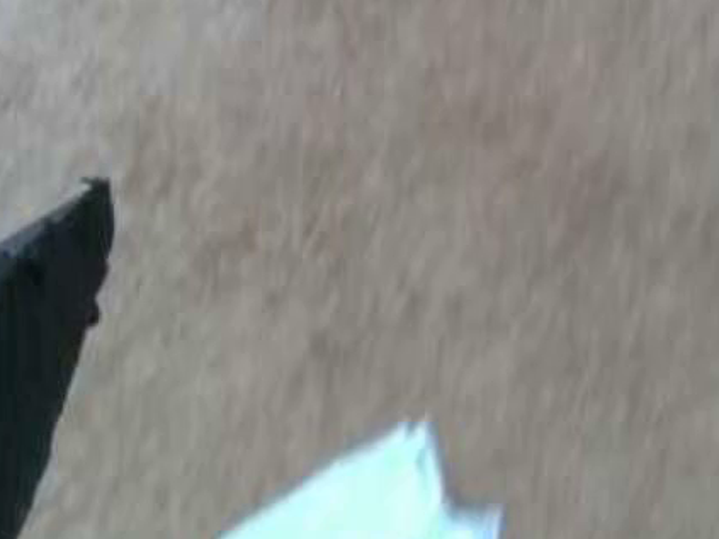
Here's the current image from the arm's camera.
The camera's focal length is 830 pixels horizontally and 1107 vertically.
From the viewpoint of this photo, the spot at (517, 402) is 0.306 metres away.
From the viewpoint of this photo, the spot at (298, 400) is 0.337 metres away.
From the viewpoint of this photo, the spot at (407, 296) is 0.350 metres away.
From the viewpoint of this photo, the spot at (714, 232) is 0.320 metres away.
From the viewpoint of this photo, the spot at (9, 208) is 0.473 metres away.
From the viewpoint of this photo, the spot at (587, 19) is 0.415 metres away.
